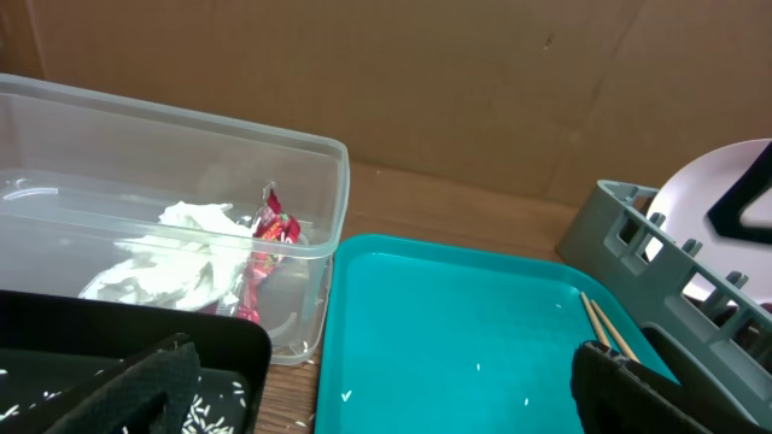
To grasp the pegged grey plastic rack at (x=717, y=365), the jaws have to slide right.
To bring the jaws onto the pegged grey plastic rack at (x=717, y=365) vertically in the wrist view, the gripper should travel 175 millimetres down.
Looking down the gripper's axis, the fingertips are behind the pegged grey plastic rack at (x=717, y=365) by 161 millimetres.
